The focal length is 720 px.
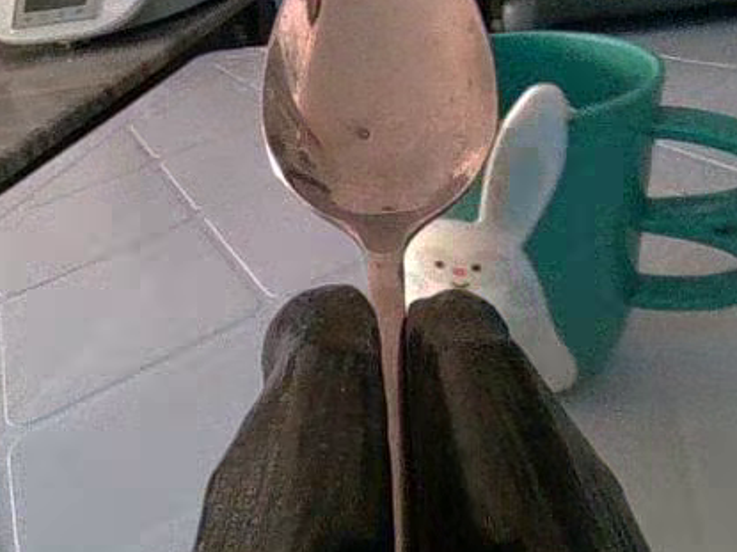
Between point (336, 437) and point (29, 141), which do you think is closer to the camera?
point (336, 437)

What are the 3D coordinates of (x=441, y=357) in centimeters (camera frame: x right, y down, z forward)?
(0.7, 0.9, 7.6)

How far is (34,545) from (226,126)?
0.350m

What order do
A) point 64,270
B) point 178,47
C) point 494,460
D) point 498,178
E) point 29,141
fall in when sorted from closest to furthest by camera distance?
point 494,460 < point 498,178 < point 64,270 < point 29,141 < point 178,47

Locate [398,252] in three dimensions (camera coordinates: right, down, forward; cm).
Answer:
(0.5, -0.4, 12.3)

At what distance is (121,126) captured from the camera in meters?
0.537

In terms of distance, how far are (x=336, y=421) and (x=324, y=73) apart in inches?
3.06

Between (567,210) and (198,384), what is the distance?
140 millimetres

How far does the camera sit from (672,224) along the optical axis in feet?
0.610

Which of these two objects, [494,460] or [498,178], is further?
[498,178]

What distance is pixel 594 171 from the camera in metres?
0.162

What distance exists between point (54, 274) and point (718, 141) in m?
0.280

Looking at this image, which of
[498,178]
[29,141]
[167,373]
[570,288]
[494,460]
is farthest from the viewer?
[29,141]

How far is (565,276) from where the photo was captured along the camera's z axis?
17.8cm

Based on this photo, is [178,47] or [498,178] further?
[178,47]

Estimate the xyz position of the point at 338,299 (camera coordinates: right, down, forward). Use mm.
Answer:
(-4, 3, 93)

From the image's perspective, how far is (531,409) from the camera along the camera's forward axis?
69 mm

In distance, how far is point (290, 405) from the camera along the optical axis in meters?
0.070

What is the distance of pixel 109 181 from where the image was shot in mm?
435

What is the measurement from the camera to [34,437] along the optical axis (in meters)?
0.231

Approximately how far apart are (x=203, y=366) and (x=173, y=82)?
44.1 centimetres

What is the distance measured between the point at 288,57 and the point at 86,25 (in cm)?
74.4

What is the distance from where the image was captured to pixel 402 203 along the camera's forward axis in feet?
0.407
